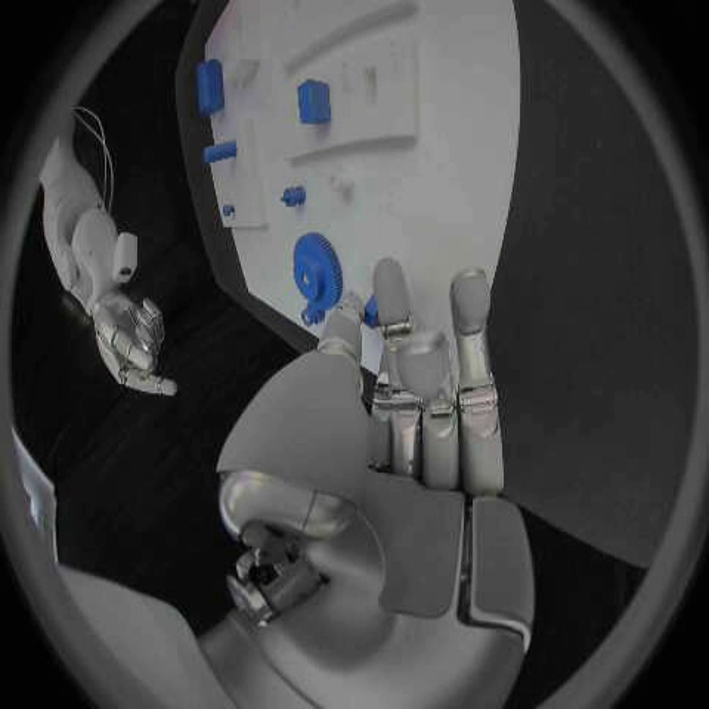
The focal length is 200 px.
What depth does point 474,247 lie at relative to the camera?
0.10m

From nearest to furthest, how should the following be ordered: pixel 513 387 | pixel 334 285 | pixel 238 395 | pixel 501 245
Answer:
pixel 501 245 < pixel 513 387 < pixel 334 285 < pixel 238 395

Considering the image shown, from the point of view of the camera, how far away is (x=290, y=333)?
1.023ft

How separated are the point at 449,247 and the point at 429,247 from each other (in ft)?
0.04

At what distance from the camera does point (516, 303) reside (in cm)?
10.0

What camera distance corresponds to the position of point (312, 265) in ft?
0.55

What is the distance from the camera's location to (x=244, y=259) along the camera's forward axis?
0.976ft

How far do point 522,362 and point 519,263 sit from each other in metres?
0.06

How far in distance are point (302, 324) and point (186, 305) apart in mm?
1291

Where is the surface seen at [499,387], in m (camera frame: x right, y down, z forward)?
(0.107, 0.019, 0.132)

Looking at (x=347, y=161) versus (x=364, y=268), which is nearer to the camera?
(x=347, y=161)

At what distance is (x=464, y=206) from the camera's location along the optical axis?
9.0 cm

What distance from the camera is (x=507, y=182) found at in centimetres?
7.0

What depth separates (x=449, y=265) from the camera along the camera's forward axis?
0.372 ft

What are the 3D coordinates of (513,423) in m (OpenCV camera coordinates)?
(0.126, 0.044, 0.134)

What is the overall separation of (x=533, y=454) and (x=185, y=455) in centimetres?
96.4

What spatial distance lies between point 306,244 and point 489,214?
0.14m

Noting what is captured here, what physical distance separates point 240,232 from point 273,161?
6.04 inches

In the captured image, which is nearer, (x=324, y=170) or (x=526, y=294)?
(x=526, y=294)

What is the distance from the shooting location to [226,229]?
32.0 cm

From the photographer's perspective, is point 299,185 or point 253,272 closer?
point 299,185

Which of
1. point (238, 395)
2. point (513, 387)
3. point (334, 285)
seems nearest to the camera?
point (513, 387)

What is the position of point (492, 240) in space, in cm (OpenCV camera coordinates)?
(7.3, -5.1, 8.9)
